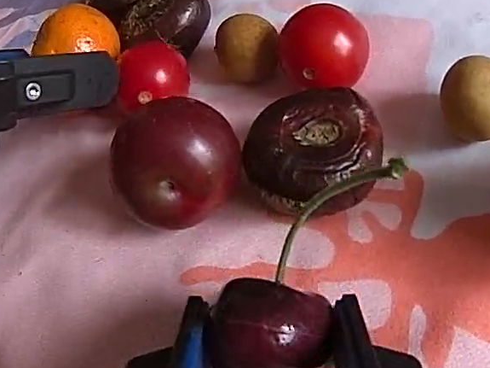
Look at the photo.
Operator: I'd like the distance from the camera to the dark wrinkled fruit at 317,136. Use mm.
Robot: 146mm, roughly.
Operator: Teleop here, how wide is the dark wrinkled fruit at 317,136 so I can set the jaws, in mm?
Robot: Roughly 40mm.
